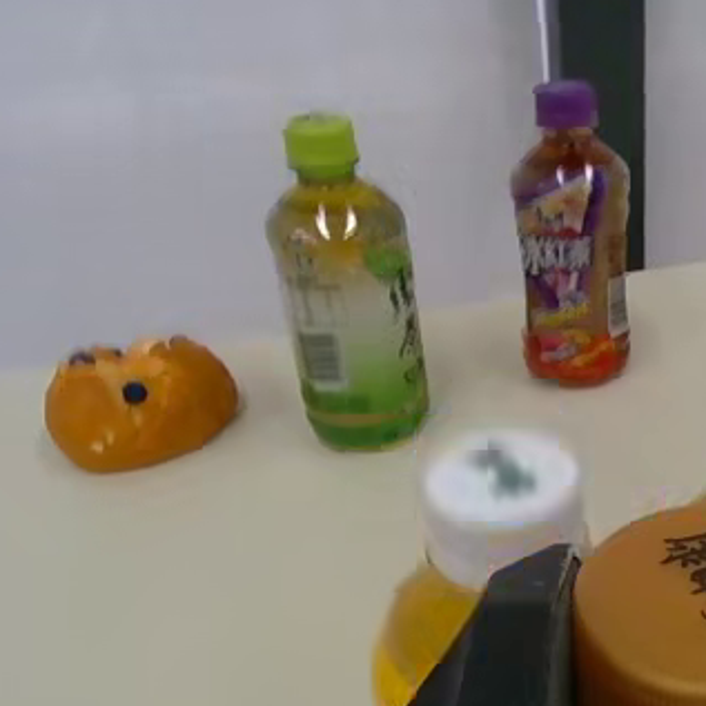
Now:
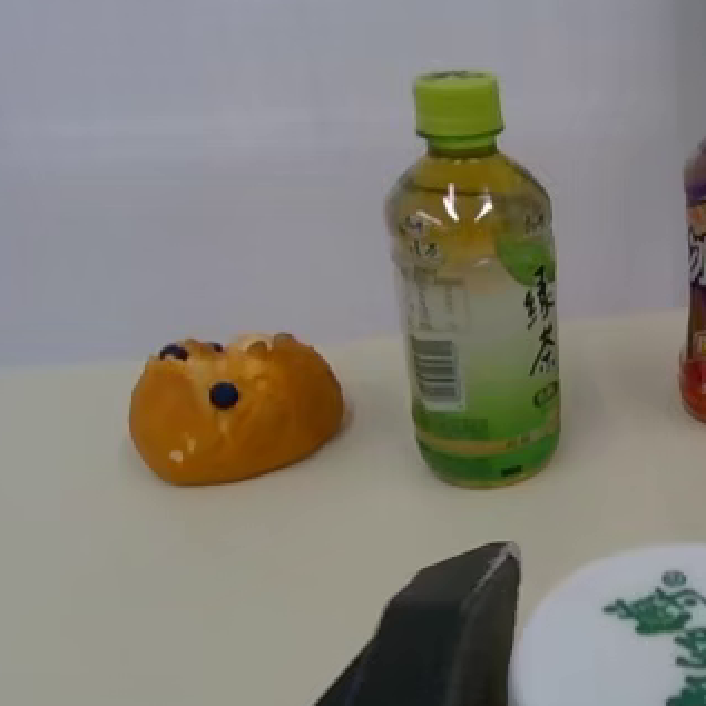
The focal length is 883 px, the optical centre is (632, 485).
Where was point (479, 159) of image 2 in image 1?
[342, 185]
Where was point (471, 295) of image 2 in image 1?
[346, 296]
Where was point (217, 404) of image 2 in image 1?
[129, 401]
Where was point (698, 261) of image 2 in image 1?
[528, 255]
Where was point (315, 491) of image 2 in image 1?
[224, 466]
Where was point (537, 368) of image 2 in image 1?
[405, 351]
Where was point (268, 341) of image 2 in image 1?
[166, 343]
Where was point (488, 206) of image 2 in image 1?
[353, 223]
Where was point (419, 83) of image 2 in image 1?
[289, 126]
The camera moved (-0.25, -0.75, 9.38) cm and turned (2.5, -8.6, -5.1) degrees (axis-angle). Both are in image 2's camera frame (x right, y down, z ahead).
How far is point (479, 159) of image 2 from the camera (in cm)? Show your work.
In image 1: (342, 185)
Lens distortion: small
Corrected for the turn = (342, 185) rotated by (-2.5, 8.6, 5.1) degrees = (510, 219)
Parallax in y = 219 - 159 = 60 px
Pixels from centre = 219 - 485 = -266 px
Depth = (focal length * move down - pixels from centre * move ahead) / parallax = (883 * (-0.75) - (-266) * 9.38) / 60 = (-662.25 - (-2495.08)) / 60 = 1832.83 / 60 = 30.5 cm
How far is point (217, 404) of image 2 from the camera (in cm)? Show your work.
In image 1: (129, 401)
Lens distortion: small
Corrected for the turn = (129, 401) rotated by (-2.5, 8.6, 5.1) degrees = (300, 409)
Parallax in x = 300 - 217 = 83 px
Pixels from centre = 300 - 632 = -332 px
Depth = (focal length * move right - pixels from centre * move ahead) / parallax = (883 * (-0.25) - (-332) * 9.38) / 83 = (-220.75 - (-3114.16)) / 83 = 2893.41 / 83 = 34.9 cm
